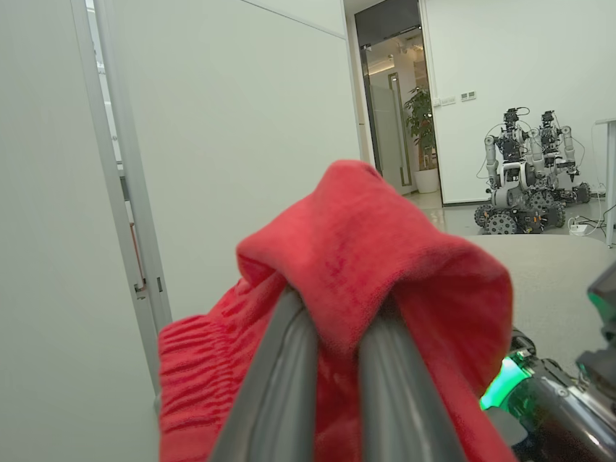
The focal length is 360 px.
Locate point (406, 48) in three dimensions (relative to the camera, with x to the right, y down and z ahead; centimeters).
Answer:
(117.1, -215.9, 404.4)

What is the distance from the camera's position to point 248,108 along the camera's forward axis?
40.95 inches

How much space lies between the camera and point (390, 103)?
435.2 centimetres

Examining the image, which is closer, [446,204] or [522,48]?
[522,48]

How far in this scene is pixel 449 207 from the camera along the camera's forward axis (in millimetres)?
3899

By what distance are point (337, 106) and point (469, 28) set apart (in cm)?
286.1

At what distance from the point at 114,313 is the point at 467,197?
3.714 meters

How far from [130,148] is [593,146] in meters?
3.617

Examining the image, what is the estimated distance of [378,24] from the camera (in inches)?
159.61

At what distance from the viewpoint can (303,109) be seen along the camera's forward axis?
1219mm

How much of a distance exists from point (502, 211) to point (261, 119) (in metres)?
2.011

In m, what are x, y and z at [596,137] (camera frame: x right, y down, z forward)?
(2.509, -0.808, 2.867)

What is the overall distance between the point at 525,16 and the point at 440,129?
1268mm

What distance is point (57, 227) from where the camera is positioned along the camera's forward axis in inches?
26.95

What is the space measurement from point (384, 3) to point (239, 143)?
3.925 meters

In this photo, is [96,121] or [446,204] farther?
[446,204]

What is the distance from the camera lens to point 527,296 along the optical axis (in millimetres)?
712

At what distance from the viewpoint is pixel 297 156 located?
3.925 ft

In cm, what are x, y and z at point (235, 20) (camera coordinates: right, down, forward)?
(-20.7, -60.6, 100.0)

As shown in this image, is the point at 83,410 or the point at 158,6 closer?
the point at 83,410

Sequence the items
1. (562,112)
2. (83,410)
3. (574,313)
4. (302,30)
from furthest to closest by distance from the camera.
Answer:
(562,112) → (302,30) → (83,410) → (574,313)

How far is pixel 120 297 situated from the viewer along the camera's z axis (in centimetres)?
77.2

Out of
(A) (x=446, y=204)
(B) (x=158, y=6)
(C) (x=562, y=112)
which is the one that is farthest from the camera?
(A) (x=446, y=204)
